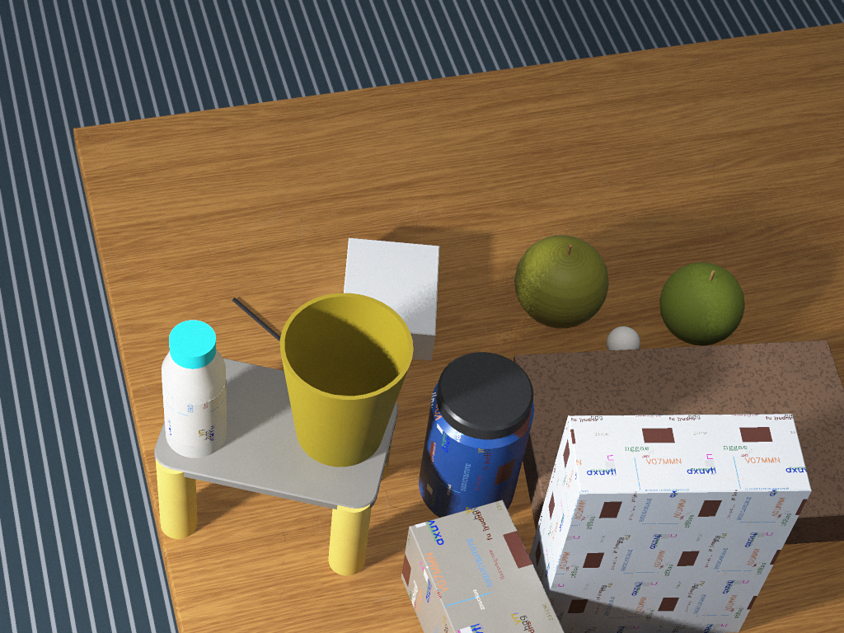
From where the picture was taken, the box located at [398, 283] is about one hundred thirty-one centimetres away.
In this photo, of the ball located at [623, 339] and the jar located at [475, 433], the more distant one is the ball.
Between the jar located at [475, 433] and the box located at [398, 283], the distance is twenty-two centimetres.
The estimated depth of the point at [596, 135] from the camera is one hundred forty-nine centimetres.
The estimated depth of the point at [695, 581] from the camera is one hundred twelve centimetres.
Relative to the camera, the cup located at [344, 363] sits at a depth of one hundred fifteen centimetres.
